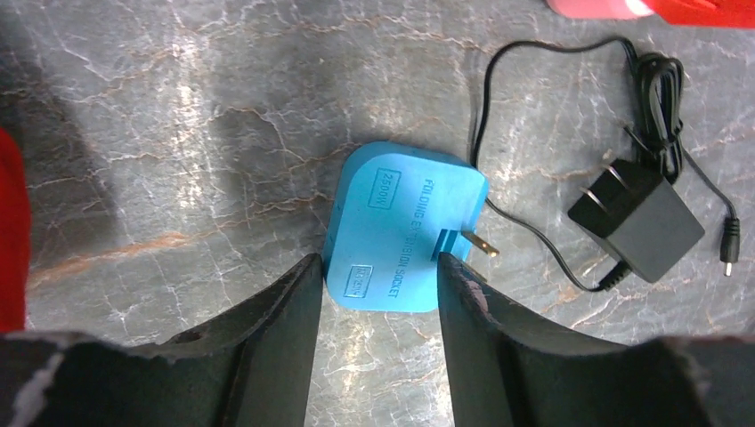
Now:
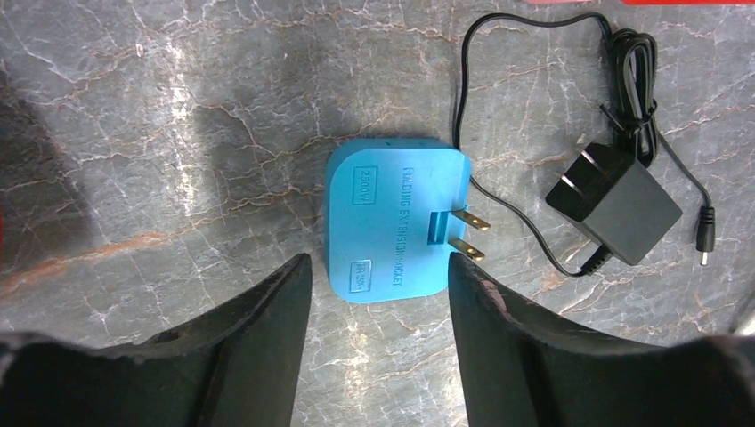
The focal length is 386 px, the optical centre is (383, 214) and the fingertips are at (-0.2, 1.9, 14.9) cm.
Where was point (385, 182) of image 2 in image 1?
[404, 190]
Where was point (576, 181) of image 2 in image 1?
[601, 196]
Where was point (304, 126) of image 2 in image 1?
[334, 132]
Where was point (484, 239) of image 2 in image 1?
[505, 250]
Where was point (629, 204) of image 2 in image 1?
[653, 220]
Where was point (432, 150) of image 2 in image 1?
[454, 167]
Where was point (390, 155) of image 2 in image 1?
[414, 163]
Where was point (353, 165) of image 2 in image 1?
[376, 166]
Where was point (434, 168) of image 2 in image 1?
[454, 185]
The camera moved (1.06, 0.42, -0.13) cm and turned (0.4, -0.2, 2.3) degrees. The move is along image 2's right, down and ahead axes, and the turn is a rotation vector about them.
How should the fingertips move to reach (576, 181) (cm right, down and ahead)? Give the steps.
In image 1: (601, 196)
Lens distortion: small
Without the rotation = (601, 196) rotated by (-0.4, 0.2, -2.3) degrees = (602, 190)
Parallax in x = 602 - 576 = 26 px
Pixels from centre = 602 - 383 = 219 px
Depth = (focal length * move right - pixels from centre * move ahead) / parallax = (386 * 1.06 - 219 * (-0.13)) / 26 = (409.16 - (-28.47)) / 26 = 437.63 / 26 = 16.8 cm
Right of the camera = (x - centre x) * depth / focal length = (576 - 383) * 16.8 / 386 = 8.4 cm
Down from the camera = (y - centre y) * depth / focal length = (181 - 214) * 16.8 / 386 = -1.4 cm
From the fingertips = (right, down, depth) - fingertips = (8.4, -1.4, 16.8) - (-0.2, 1.9, 14.9) = (8.6, -3.3, 1.9) cm
Is that point where the fingertips would close? no
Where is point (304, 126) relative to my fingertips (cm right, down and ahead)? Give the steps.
In image 1: (334, 132)
Lens distortion: small
Without the rotation = (334, 132) rotated by (-0.4, 0.2, -2.3) degrees = (332, 137)
Parallax in x = 332 - 304 = 28 px
Pixels from centre = 332 - 383 = -51 px
Depth = (focal length * move right - pixels from centre * move ahead) / parallax = (386 * 1.06 - (-51) * (-0.13)) / 28 = (409.16 - 6.63) / 28 = 402.53 / 28 = 14.4 cm
Right of the camera = (x - centre x) * depth / focal length = (304 - 383) * 14.4 / 386 = -2.9 cm
Down from the camera = (y - centre y) * depth / focal length = (126 - 214) * 14.4 / 386 = -3.3 cm
From the fingertips = (right, down, depth) - fingertips = (-2.9, -3.3, 14.4) - (-0.2, 1.9, 14.9) = (-2.7, -5.2, -0.5) cm
Is that point where the fingertips would close? no
